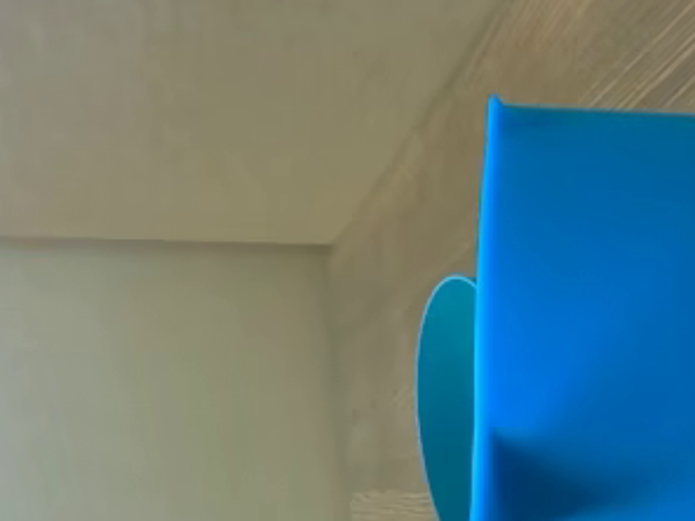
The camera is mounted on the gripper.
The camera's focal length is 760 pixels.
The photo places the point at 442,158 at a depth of 73 cm.
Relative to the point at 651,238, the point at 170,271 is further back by 106 cm.
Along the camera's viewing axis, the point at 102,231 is 103 cm out.
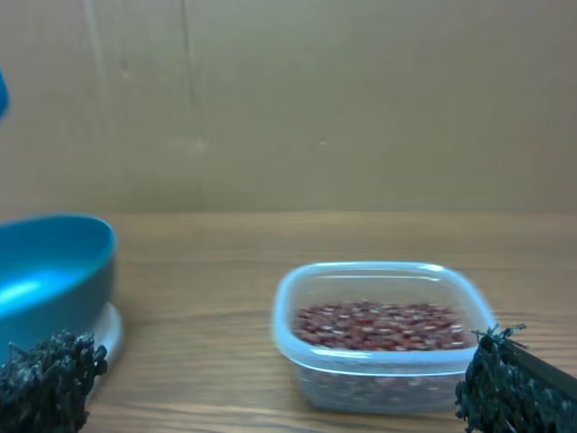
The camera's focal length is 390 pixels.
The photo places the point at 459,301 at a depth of 31 cm.
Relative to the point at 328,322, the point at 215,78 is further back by 25 cm.
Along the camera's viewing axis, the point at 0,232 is 37 cm out.
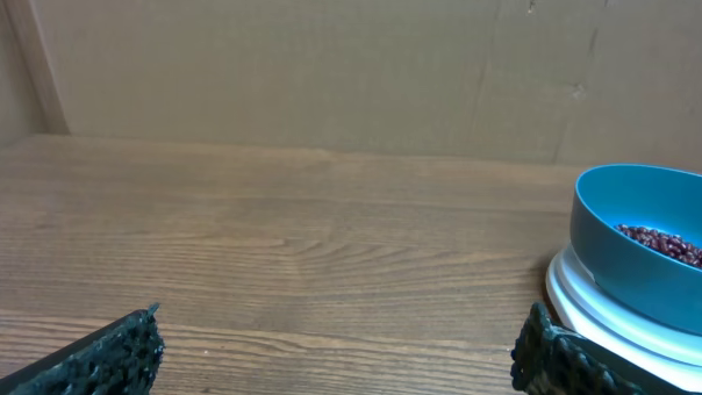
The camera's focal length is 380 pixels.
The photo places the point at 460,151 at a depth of 62 cm.
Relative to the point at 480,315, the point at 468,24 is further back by 21 cm.
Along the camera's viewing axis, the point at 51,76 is 59 cm out.
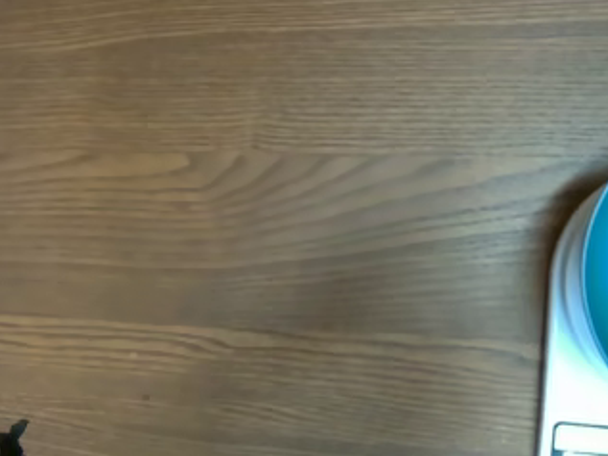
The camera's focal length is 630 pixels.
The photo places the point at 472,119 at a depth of 41 cm.
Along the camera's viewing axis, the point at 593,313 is 30 cm out.
